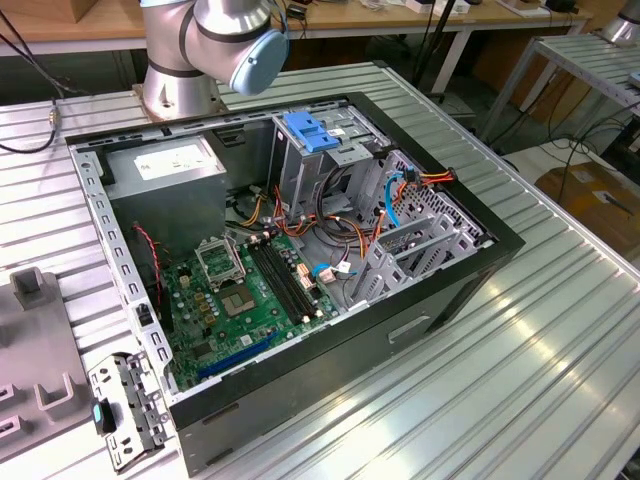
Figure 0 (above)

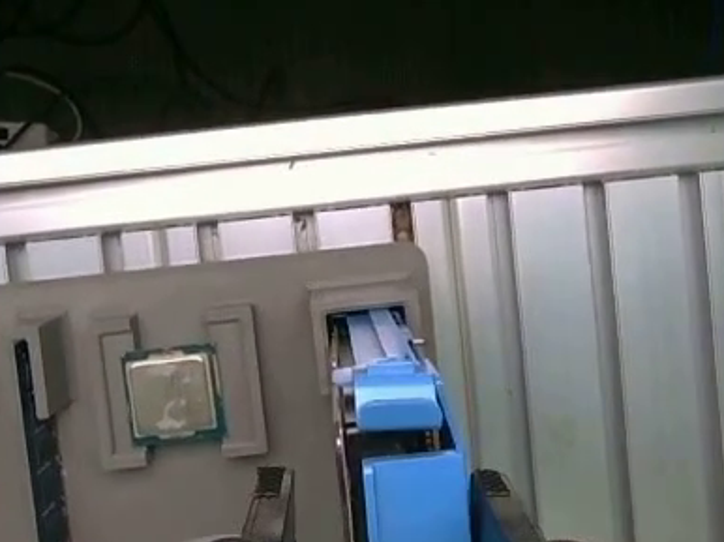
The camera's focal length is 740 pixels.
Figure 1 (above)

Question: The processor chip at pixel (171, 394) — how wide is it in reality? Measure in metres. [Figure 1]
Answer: 0.036m

